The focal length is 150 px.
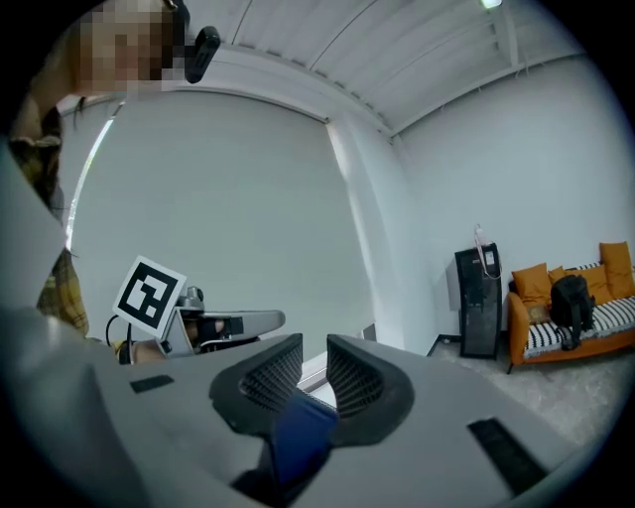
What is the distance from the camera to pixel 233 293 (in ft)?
1.908

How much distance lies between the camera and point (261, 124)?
2.573 feet

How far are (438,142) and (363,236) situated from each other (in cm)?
156.1

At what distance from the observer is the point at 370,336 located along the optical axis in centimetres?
109.9

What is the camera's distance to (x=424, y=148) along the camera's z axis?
131.6cm

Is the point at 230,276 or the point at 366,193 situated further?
the point at 366,193

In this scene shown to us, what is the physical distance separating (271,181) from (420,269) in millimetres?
1395

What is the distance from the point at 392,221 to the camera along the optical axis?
1025mm

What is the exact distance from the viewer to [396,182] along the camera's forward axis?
1.275m

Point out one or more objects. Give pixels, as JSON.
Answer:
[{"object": "dark blue bag", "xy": [297, 441]}]

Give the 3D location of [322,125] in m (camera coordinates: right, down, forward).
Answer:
(0.058, -1.272, 1.157)

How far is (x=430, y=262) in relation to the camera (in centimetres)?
146.3

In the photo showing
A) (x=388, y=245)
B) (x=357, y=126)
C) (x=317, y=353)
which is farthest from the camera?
(x=357, y=126)

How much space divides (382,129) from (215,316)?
89.45 inches

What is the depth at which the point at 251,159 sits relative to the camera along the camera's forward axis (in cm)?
71.8

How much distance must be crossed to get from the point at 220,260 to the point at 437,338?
2.140 metres

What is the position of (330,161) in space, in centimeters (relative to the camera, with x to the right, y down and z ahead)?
(11.5, -79.5, 109.7)

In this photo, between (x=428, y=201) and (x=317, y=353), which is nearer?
(x=317, y=353)
